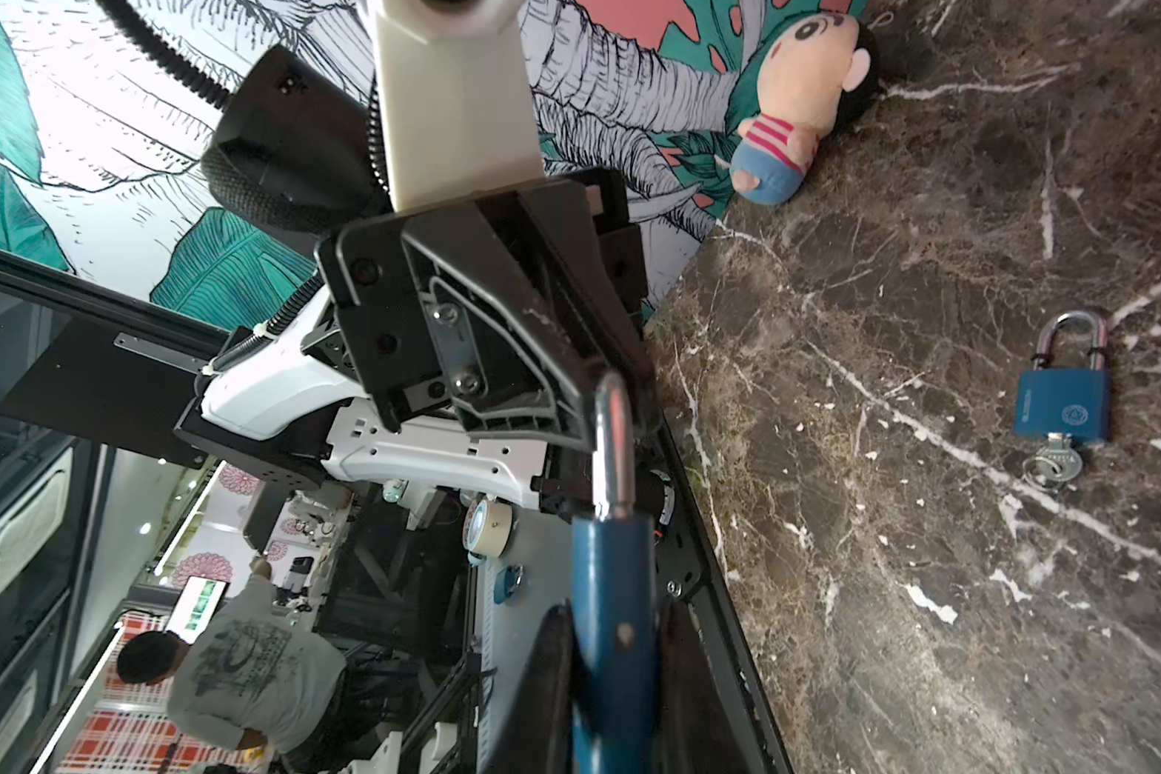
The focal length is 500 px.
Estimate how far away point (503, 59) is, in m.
0.143
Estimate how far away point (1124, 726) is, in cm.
21.5
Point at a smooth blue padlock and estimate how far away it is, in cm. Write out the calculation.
Pixel: (612, 578)
Edges: (572, 572), (655, 572)
Size in the image = 655 − 572 = 83 px
Real size ≈ 1.3 cm
Depth = focal length × real size / size in the image = 500 × 1.3 / 83 = 7.8 cm
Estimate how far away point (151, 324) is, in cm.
65.6
